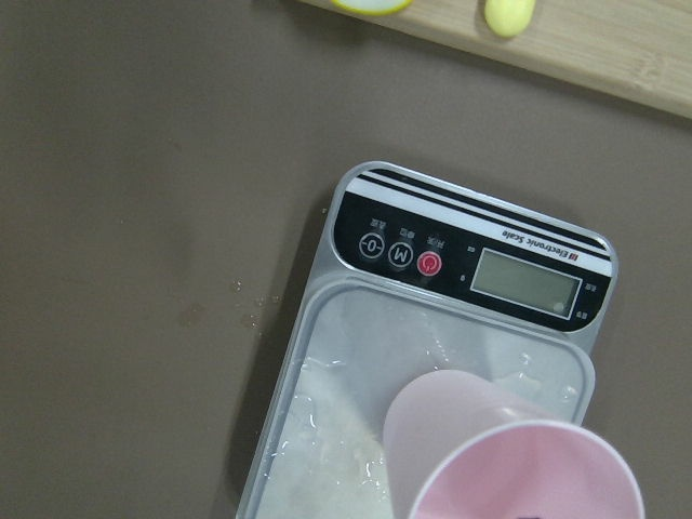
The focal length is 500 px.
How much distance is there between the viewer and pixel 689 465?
295 mm

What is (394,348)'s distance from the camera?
0.740 feet

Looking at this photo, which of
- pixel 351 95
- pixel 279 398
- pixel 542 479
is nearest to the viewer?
pixel 542 479

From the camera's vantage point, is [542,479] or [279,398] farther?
[279,398]

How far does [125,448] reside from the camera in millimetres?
257

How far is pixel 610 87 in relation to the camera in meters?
0.250

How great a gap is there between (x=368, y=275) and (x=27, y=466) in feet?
0.649

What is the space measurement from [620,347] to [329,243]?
17.7cm

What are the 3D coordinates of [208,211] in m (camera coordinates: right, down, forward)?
(-0.068, -0.025, 0.246)

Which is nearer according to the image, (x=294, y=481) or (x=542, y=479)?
(x=542, y=479)

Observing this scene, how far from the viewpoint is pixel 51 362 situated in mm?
247

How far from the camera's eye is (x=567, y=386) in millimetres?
239

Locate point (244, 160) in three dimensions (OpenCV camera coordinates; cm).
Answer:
(-4.9, -5.0, 24.5)

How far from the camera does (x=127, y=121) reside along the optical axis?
23.7 cm

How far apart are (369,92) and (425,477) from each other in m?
0.178

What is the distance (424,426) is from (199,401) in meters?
0.132

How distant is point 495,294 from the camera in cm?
24.5

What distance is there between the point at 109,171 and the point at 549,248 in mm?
215

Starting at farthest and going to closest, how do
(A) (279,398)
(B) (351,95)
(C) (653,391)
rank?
1. (C) (653,391)
2. (B) (351,95)
3. (A) (279,398)

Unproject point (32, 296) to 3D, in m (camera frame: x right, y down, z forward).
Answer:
(-0.151, 0.017, 0.242)

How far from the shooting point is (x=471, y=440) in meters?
0.144

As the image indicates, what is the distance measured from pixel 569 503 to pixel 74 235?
0.793ft
